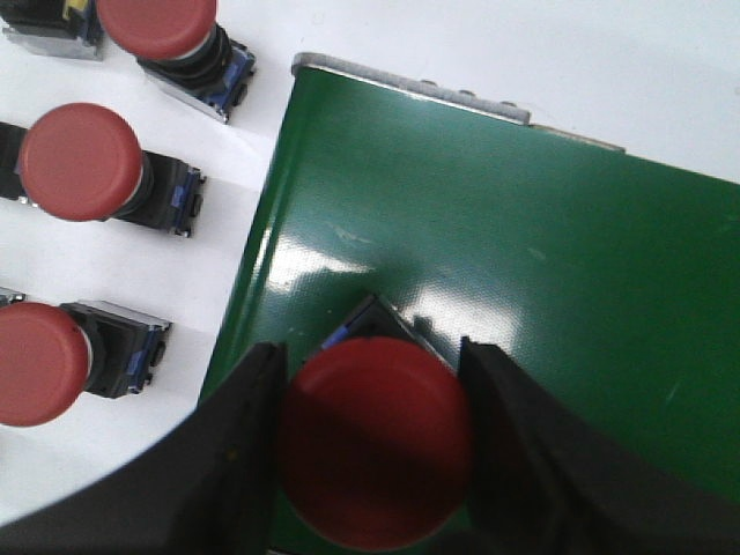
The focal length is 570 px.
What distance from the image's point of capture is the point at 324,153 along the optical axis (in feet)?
0.610

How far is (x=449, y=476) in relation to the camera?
105mm

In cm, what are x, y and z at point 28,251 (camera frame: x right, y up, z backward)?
(-15.2, 0.0, -25.3)

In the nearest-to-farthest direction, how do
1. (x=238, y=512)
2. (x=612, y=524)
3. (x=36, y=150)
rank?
1. (x=612, y=524)
2. (x=238, y=512)
3. (x=36, y=150)

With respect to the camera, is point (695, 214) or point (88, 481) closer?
point (695, 214)

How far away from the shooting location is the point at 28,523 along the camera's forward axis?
0.201ft

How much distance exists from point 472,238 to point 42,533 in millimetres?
146

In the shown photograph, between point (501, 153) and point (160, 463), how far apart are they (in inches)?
5.68

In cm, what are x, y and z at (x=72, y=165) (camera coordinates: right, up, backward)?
(-9.4, 2.7, -18.0)

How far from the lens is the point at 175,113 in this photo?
258 mm

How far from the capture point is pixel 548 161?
0.609 ft

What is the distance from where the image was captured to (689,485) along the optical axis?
0.235 feet

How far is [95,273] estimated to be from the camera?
25.2 cm

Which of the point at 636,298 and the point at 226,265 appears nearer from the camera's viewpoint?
the point at 636,298

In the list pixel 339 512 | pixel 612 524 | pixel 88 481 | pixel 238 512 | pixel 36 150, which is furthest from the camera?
pixel 88 481

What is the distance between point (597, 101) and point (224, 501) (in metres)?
0.242

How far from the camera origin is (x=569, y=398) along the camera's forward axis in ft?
0.590

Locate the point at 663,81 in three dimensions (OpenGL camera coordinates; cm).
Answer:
(13.3, 7.7, -26.0)

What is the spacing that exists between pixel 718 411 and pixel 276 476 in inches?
5.70

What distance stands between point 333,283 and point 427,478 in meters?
0.087

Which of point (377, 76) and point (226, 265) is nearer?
point (377, 76)

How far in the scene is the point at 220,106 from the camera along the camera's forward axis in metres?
0.239

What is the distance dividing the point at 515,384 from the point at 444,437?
1.6 centimetres
